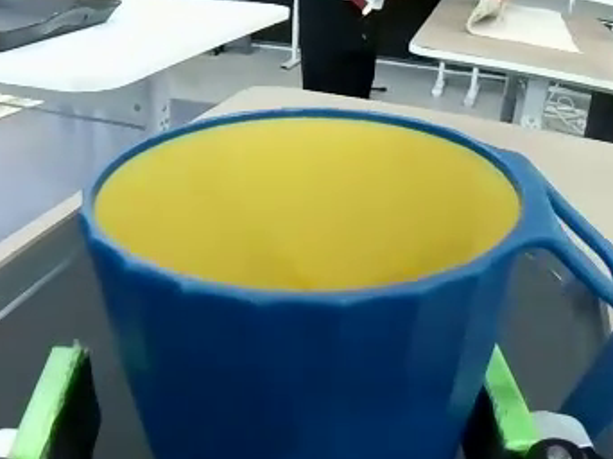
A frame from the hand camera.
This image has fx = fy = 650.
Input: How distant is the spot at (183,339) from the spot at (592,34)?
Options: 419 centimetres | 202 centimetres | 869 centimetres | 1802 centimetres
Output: 202 centimetres
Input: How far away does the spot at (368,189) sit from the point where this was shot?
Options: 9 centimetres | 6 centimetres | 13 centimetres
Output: 13 centimetres
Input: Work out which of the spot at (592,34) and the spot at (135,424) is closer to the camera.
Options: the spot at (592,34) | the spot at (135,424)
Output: the spot at (135,424)
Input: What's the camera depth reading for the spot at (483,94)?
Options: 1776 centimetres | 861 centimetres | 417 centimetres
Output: 417 centimetres
